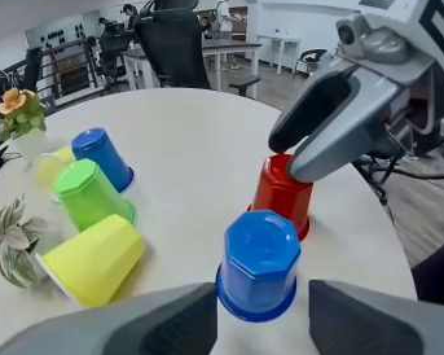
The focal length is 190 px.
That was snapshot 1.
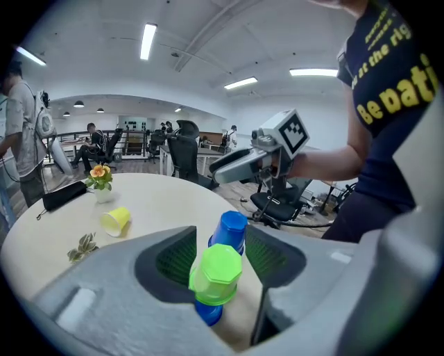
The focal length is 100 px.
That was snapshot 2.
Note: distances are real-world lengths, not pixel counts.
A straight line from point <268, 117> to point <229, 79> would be 2008 mm long.
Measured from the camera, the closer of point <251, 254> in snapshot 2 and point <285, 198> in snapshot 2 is point <251, 254> in snapshot 2.
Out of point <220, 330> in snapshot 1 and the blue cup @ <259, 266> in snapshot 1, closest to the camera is the blue cup @ <259, 266> in snapshot 1.
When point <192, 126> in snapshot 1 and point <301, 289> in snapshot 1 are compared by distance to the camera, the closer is point <301, 289> in snapshot 1.
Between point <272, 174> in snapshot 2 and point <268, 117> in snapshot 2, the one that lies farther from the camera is point <268, 117> in snapshot 2.
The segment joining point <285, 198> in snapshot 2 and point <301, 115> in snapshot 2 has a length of 3081 mm.
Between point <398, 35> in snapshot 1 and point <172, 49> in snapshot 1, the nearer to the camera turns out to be point <398, 35> in snapshot 1.
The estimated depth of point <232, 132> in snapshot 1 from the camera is 376 mm.
